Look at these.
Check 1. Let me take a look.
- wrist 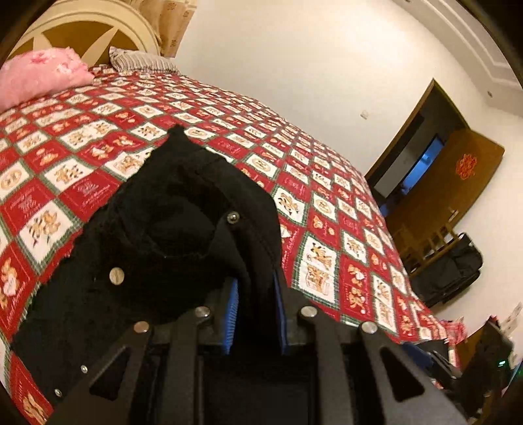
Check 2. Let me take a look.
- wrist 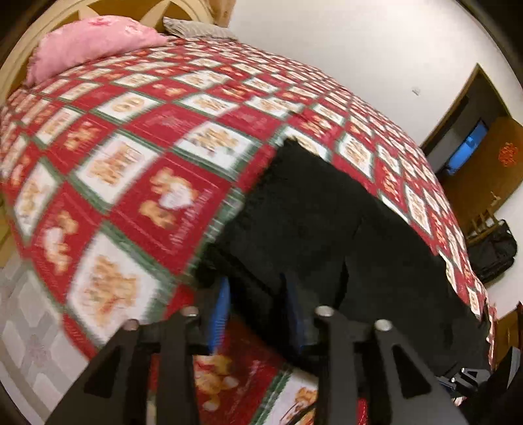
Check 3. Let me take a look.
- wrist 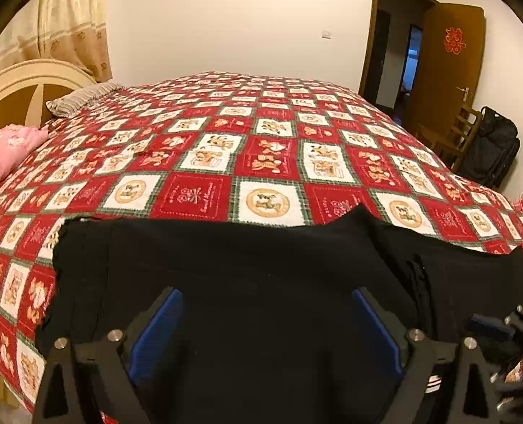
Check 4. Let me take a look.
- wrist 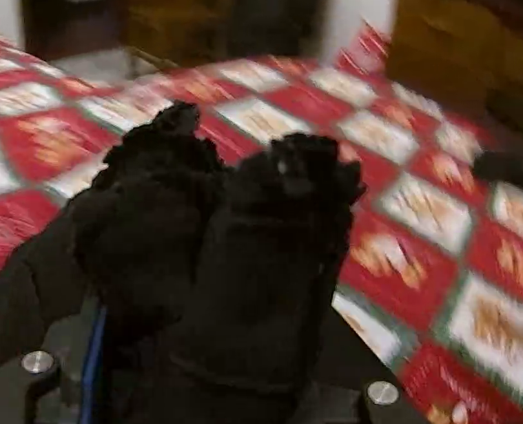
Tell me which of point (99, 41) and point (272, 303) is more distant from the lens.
Point (99, 41).
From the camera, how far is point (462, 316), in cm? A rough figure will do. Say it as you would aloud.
Twenty-five centimetres.
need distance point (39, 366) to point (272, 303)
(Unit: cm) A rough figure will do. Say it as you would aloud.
Five centimetres.
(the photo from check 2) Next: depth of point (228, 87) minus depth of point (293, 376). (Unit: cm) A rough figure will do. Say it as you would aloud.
Twenty-four centimetres.
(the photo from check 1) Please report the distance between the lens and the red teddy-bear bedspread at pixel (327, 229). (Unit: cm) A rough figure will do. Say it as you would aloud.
Forty-four centimetres.
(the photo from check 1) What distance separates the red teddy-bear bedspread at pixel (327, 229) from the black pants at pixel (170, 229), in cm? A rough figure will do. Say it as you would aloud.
Thirty-seven centimetres.
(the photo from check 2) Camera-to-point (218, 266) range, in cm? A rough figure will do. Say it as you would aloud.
Twelve centimetres.
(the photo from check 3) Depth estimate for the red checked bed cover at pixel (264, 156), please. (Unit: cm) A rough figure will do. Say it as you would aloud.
Thirty-six centimetres.
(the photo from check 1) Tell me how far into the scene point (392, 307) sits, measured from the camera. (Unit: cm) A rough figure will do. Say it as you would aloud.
Thirty-five centimetres.
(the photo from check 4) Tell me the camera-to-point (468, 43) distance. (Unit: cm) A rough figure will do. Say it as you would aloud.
Eighty-five centimetres.
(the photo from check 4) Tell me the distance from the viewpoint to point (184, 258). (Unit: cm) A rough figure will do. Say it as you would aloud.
Eleven centimetres.
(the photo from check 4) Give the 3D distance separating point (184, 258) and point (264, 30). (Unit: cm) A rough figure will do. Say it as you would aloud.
One hundred seventy-eight centimetres.
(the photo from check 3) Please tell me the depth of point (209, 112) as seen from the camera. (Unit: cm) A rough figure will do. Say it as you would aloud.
Fifty-two centimetres.
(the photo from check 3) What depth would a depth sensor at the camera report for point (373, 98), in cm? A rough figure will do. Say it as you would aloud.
Three hundred twenty-eight centimetres.
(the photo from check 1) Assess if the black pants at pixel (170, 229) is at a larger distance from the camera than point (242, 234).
Yes.
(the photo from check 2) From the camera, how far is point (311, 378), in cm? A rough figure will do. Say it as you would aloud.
Twelve centimetres.
